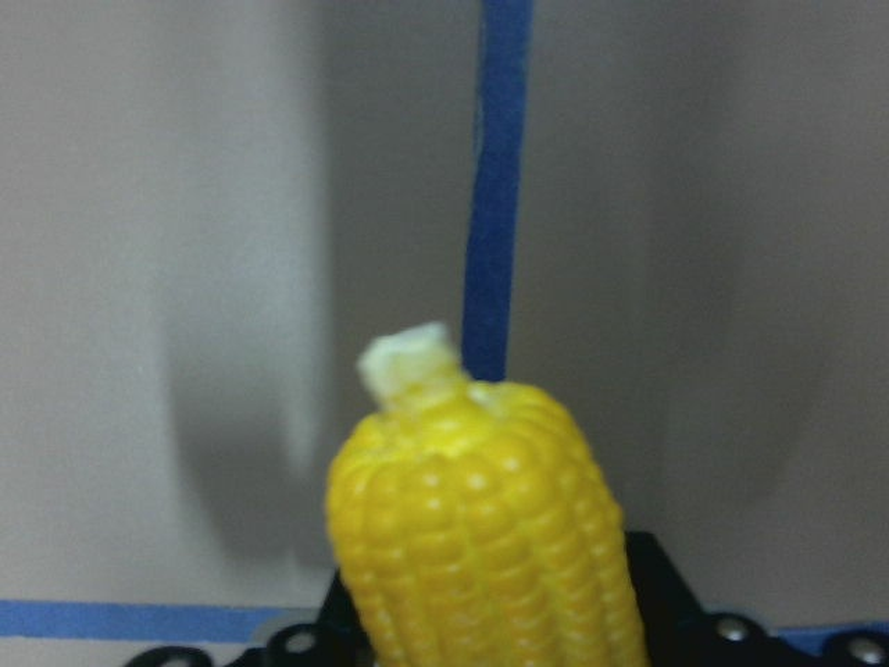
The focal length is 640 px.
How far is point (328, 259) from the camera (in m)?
0.135
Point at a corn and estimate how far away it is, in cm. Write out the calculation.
Location: (474, 514)
Edges: (329, 533), (604, 483)
Apparent size = √((604 - 329)² + (533 - 483)²) = 280 px
Real size ≈ 5.0 cm
Distance from the camera = focal length · real size / apparent size = 640 · 5.0 / 280 = 11.4 cm
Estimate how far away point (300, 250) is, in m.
0.134
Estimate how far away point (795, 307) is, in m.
0.141
